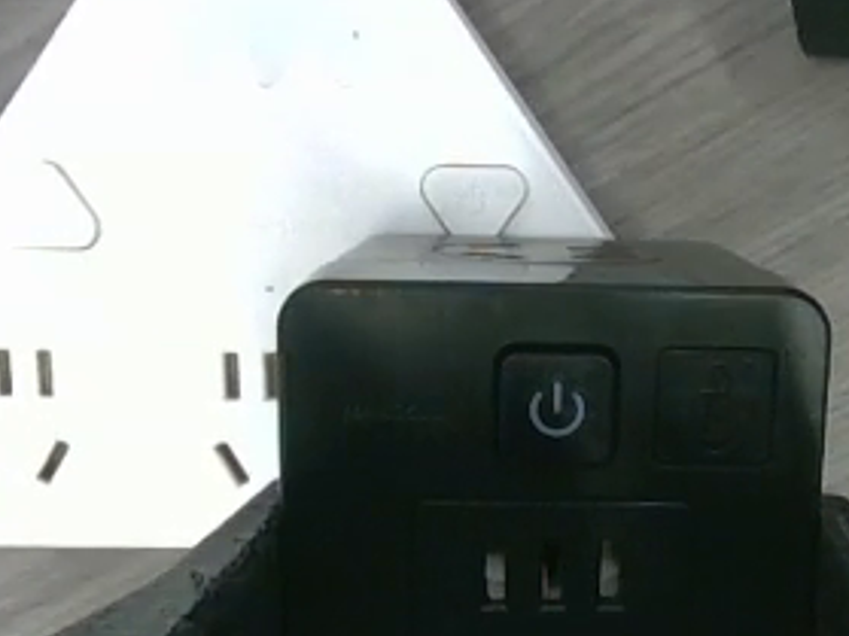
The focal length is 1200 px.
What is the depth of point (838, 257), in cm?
21.6
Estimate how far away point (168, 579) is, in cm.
11.2
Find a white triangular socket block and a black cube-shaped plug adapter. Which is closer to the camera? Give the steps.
White triangular socket block: pixel (263, 89), depth: about 17.8 cm
Black cube-shaped plug adapter: pixel (552, 445), depth: about 12.5 cm
Compare the depths: 12.5 < 17.8
Closer to the camera: black cube-shaped plug adapter
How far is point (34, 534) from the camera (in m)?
0.189
